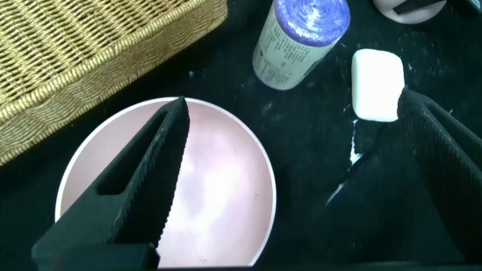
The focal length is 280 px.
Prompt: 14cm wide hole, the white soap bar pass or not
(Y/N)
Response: Y.

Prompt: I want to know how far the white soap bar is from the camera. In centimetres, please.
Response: 33.3cm.

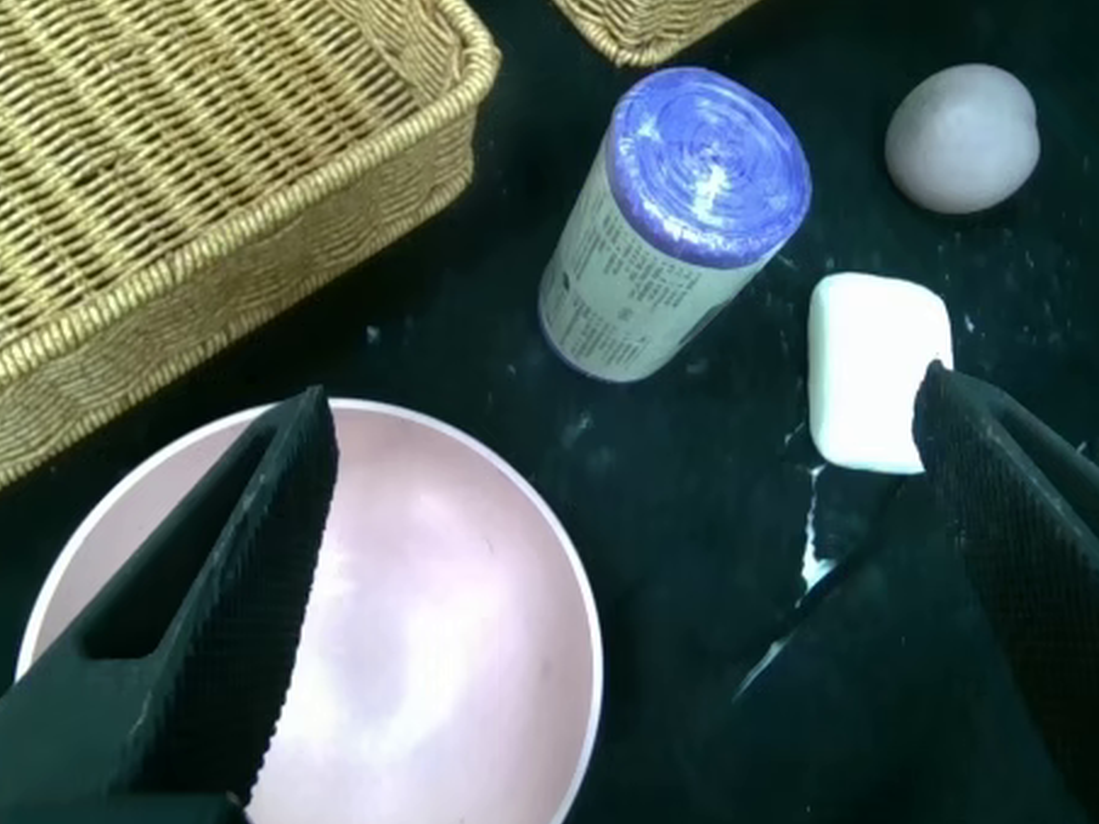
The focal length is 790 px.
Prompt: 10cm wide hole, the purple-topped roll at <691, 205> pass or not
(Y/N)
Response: Y.

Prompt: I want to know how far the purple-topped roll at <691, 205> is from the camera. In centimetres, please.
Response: 22.3cm.

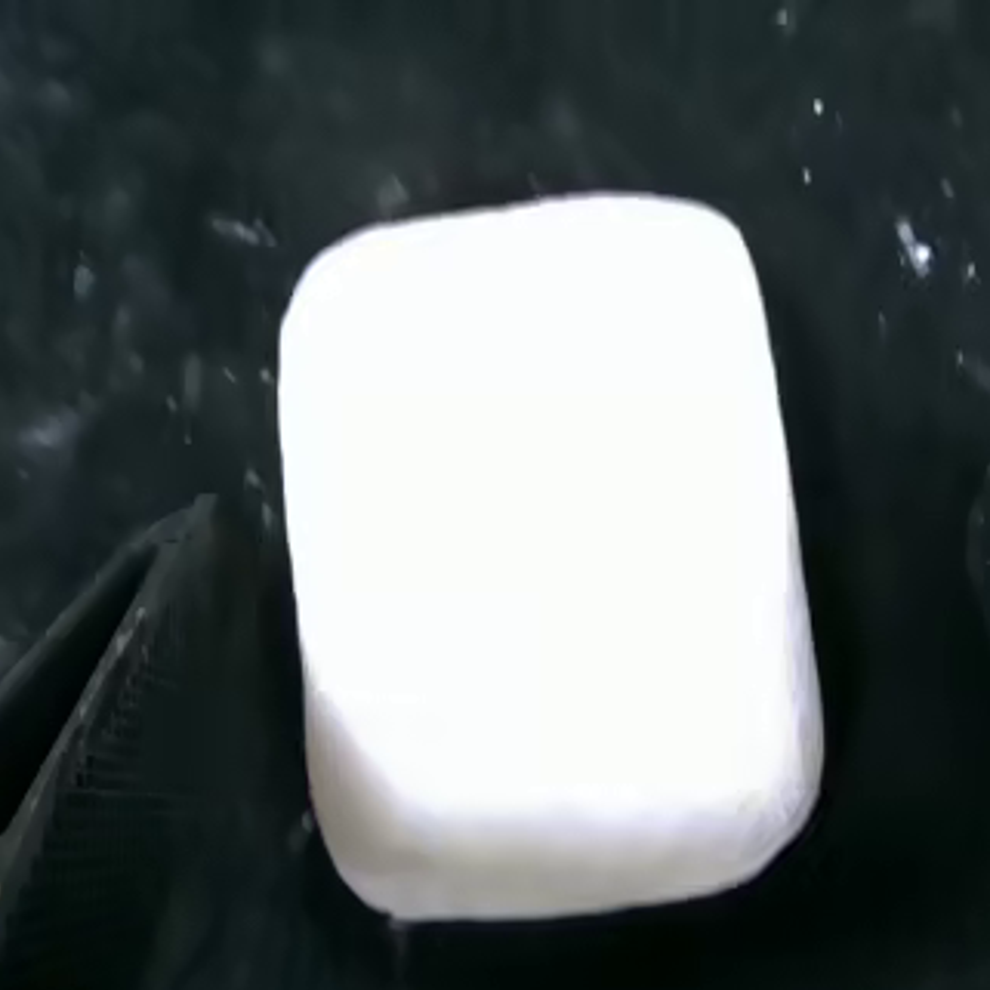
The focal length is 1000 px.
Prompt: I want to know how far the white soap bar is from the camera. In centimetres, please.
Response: 11.7cm.

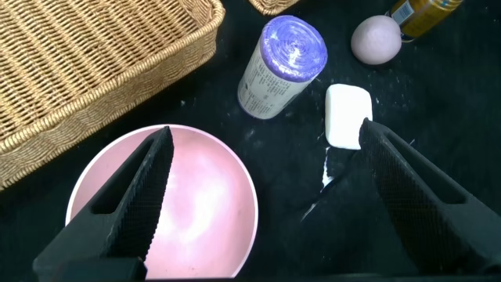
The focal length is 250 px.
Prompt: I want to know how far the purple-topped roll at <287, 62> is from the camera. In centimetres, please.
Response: 21.7cm.

